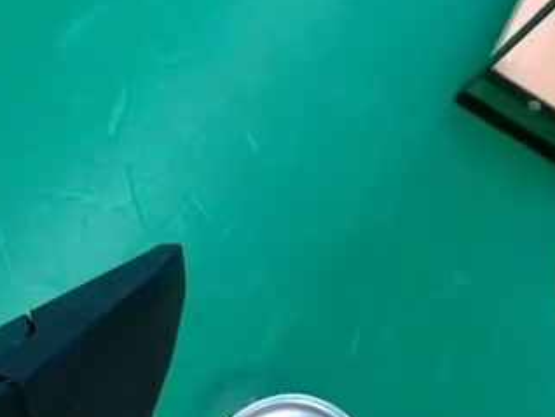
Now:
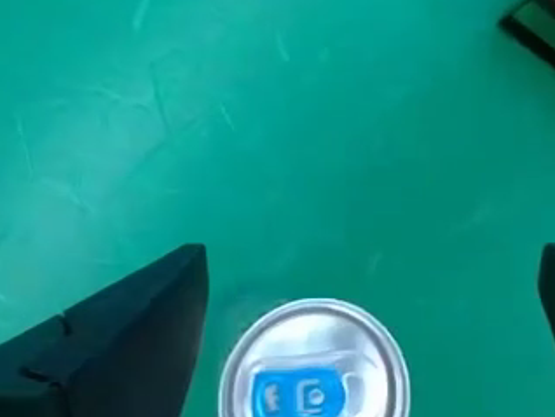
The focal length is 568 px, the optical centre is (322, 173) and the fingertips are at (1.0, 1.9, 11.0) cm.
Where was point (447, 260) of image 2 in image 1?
[428, 331]
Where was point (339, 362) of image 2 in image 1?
out of view
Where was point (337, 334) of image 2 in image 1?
out of view
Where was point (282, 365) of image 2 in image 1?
out of view
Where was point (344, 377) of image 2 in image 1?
out of view
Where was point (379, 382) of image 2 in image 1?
out of view
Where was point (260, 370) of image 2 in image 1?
out of view
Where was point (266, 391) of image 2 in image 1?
out of view
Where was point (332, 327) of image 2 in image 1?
out of view
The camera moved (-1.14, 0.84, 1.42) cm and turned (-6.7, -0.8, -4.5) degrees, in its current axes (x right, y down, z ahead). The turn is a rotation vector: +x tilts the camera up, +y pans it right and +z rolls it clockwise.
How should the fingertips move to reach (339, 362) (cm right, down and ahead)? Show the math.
Same point in image 1: out of view, so can't triangulate
Depth ≈ 16.9 cm
Right of the camera = (x - centre x) · depth / focal length = (339 - 322) · 16.9 / 568 = 0.5 cm
Down from the camera = (y - centre y) · depth / focal length = (362 - 173) · 16.9 / 568 = 5.6 cm
From the fingertips = (right, down, depth) - fingertips = (0.5, 5.6, 16.9) - (1.0, 1.9, 11.0) = (-0.5, 3.7, 5.9) cm
Between the fingers? no
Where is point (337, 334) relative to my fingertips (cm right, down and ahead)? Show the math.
Same point in image 1: out of view, so can't triangulate
Depth ≈ 17.0 cm
Right of the camera = (x - centre x) · depth / focal length = (337 - 322) · 17.0 / 568 = 0.4 cm
Down from the camera = (y - centre y) · depth / focal length = (334 - 173) · 17.0 / 568 = 4.8 cm
From the fingertips = (right, down, depth) - fingertips = (0.4, 4.8, 17.0) - (1.0, 1.9, 11.0) = (-0.6, 2.9, 6.0) cm
Between the fingers? no
